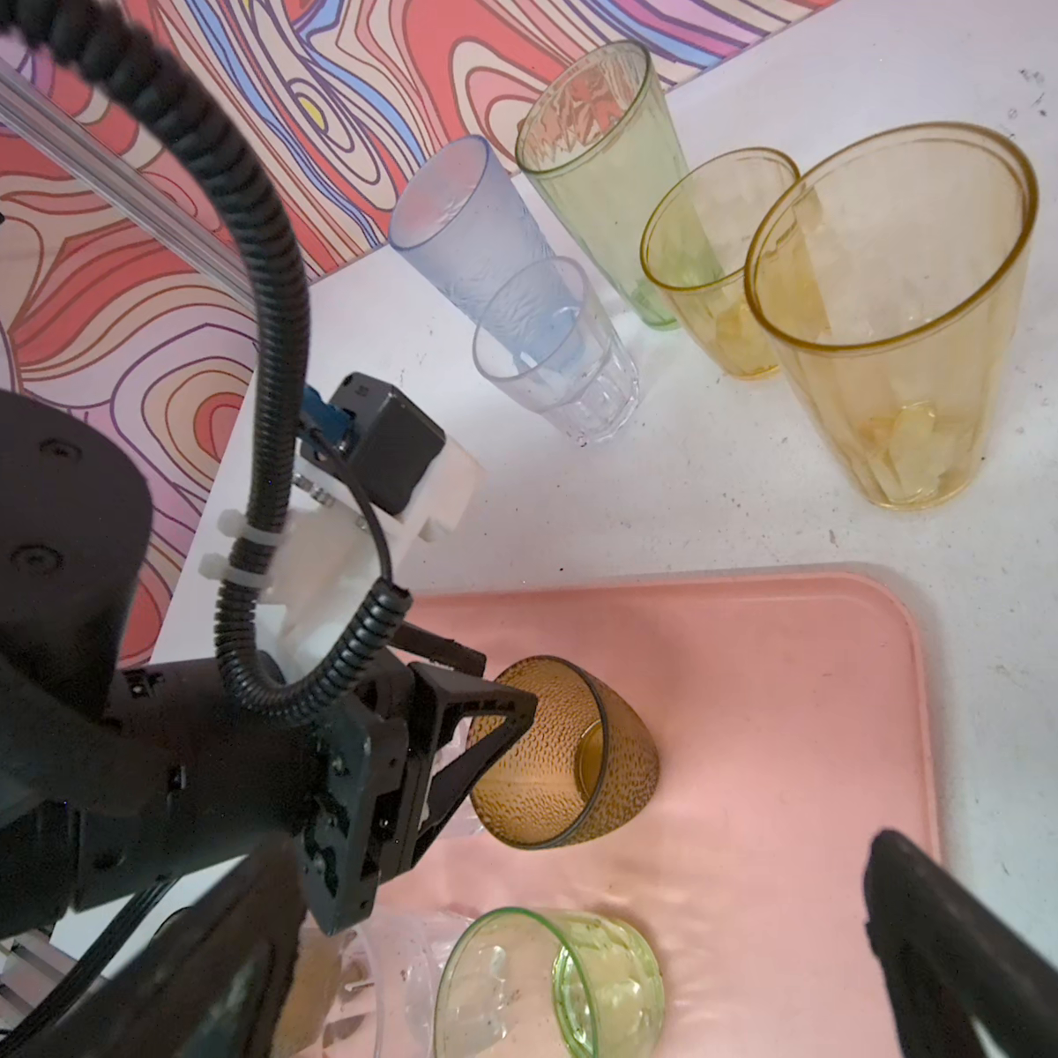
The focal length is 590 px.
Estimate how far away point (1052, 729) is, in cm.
22.8
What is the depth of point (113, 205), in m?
0.706
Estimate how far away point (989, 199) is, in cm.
18.8
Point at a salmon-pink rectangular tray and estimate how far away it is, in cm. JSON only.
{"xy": [768, 674], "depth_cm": 28.9}
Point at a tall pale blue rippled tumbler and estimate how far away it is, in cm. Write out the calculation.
Location: (462, 226)
Opposite edges: (419, 272), (513, 187)
Size in pixels = sqrt((513 - 419)^2 + (272 - 187)^2) = 127 px
True size ≈ 7.4 cm
Depth = focal length * true size / size in pixels = 590 * 7.4 / 127 = 34.4 cm
